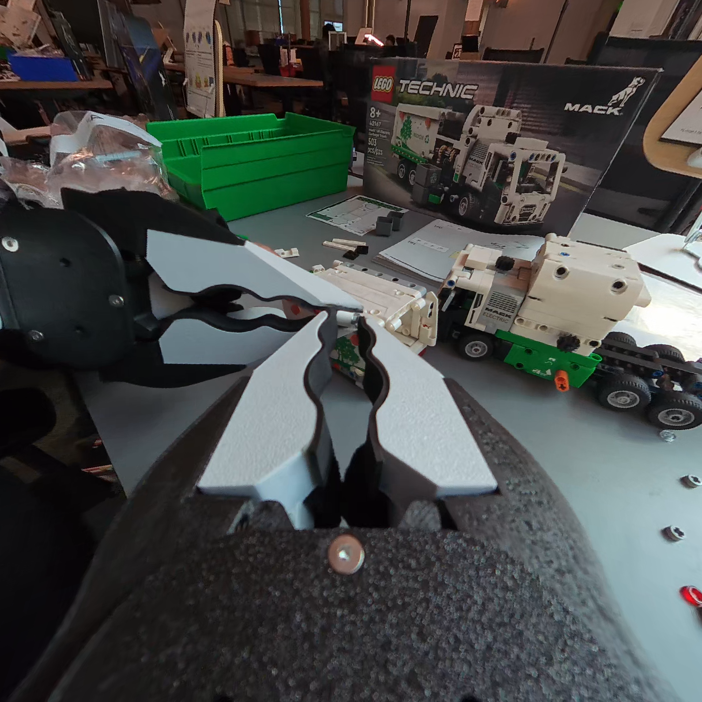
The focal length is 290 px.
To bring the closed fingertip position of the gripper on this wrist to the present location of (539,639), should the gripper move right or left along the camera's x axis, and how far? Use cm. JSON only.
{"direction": "right", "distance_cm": 2.7}

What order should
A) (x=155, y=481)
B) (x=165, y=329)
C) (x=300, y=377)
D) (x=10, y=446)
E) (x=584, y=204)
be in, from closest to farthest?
(x=155, y=481)
(x=300, y=377)
(x=165, y=329)
(x=10, y=446)
(x=584, y=204)

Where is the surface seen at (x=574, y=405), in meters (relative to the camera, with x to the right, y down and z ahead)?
(0.178, 0.044, 0.234)

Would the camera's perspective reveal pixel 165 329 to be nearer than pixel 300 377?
No

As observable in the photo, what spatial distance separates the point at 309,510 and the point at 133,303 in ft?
0.47

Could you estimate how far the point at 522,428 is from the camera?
21.8 centimetres

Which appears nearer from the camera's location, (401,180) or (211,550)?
(211,550)

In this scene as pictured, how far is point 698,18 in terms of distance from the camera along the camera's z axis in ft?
12.63

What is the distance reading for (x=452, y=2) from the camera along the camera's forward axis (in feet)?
16.01

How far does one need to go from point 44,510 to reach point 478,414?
308 millimetres

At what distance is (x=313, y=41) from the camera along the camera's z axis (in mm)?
4143

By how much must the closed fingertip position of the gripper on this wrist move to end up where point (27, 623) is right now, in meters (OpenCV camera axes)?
(-0.168, 0.157, 0.001)

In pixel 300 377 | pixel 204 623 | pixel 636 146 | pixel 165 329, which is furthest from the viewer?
pixel 636 146

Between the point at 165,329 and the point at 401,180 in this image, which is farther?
the point at 401,180

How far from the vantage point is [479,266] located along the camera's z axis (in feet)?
0.76

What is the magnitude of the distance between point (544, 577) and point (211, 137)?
2.357 feet

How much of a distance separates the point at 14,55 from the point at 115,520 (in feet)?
9.46

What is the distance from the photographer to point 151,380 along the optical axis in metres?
0.15

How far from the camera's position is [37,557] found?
184 mm

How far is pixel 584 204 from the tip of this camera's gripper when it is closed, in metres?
0.41

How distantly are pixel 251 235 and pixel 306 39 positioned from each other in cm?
630.3

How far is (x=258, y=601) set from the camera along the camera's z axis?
0.04 metres

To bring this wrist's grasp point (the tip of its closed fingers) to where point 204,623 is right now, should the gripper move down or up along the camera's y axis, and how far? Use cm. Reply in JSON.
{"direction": "down", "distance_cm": 5.4}

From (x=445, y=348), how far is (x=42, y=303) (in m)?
0.27

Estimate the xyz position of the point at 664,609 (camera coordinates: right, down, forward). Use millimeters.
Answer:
(156, 129, 147)

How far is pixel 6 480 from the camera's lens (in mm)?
207

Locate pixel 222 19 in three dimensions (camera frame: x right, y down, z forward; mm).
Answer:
(-2089, -5397, 4802)
